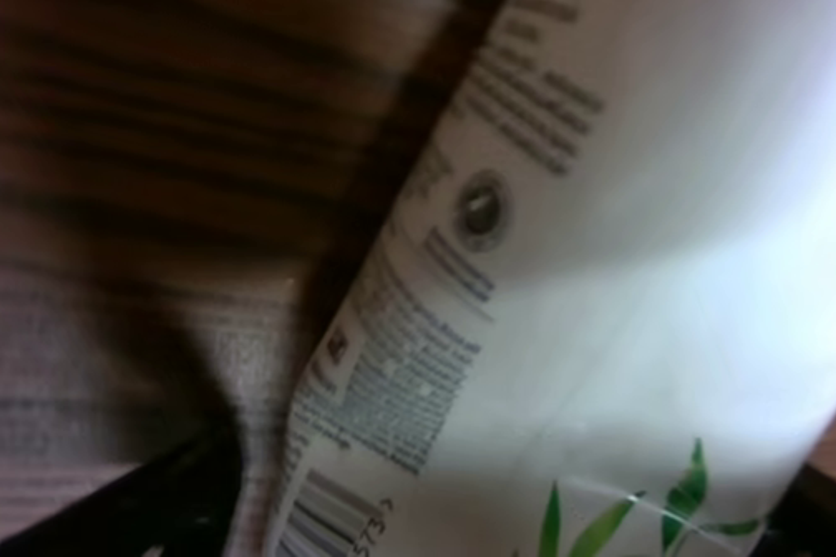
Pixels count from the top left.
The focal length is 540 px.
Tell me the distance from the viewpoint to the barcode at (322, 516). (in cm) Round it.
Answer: 8 centimeters
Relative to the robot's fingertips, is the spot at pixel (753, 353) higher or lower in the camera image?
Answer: higher
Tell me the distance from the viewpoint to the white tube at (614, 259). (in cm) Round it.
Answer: 5 centimeters
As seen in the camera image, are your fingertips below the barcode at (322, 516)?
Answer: no
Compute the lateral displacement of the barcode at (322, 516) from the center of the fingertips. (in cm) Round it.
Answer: 2 centimeters to the left
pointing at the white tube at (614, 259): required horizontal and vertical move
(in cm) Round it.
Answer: 1 centimeter to the right, 5 centimeters up
